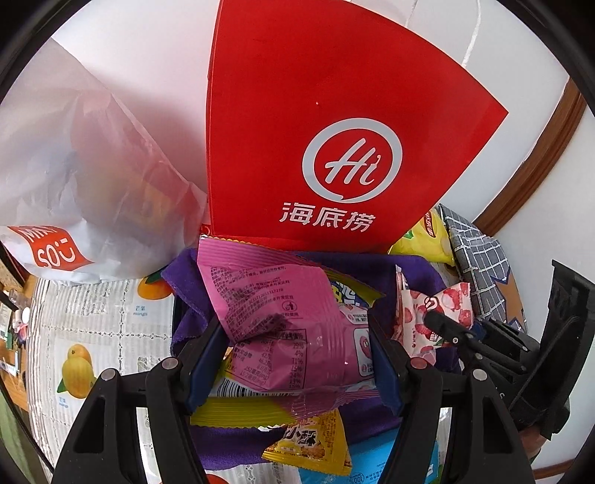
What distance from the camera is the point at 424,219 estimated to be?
1.114 ft

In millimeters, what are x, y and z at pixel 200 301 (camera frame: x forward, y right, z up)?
(209, -92, -42)

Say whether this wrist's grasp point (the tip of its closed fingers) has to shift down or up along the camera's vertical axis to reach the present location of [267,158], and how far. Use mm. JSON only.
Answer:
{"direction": "up", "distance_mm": 108}

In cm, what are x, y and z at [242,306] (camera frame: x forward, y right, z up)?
(9.5, -2.2, -2.0)

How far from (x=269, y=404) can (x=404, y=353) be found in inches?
2.40

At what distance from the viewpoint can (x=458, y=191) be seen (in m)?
0.397

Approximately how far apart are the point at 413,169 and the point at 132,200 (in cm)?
23.9

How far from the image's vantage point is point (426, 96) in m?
0.109

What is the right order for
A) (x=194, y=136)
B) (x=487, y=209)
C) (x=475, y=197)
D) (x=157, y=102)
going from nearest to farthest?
(x=157, y=102), (x=194, y=136), (x=475, y=197), (x=487, y=209)

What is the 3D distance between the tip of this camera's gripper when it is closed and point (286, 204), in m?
0.109

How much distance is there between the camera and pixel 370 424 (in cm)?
18.3

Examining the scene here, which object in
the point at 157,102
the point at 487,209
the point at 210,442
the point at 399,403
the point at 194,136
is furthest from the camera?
the point at 487,209

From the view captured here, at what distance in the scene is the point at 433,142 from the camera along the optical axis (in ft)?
0.470

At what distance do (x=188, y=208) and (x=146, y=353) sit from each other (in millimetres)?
164

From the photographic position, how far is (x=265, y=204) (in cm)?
19.8

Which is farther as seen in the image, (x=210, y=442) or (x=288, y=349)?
(x=210, y=442)

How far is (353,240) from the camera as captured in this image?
255 mm

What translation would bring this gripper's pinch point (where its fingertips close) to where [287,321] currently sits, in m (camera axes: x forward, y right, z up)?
(-0.040, -0.002, 0.010)

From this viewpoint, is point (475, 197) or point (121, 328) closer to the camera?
point (121, 328)

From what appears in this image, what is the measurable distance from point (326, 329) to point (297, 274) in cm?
2.8

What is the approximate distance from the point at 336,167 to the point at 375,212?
0.236 ft

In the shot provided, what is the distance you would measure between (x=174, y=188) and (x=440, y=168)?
25.8 cm

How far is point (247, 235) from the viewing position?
0.763ft

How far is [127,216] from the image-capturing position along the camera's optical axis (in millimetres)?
147

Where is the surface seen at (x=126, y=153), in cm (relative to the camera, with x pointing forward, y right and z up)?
(13.0, -13.2, 8.2)

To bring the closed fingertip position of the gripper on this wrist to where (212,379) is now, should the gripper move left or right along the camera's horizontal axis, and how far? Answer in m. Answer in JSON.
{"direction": "left", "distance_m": 0.033}

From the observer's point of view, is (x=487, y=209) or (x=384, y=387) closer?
(x=384, y=387)
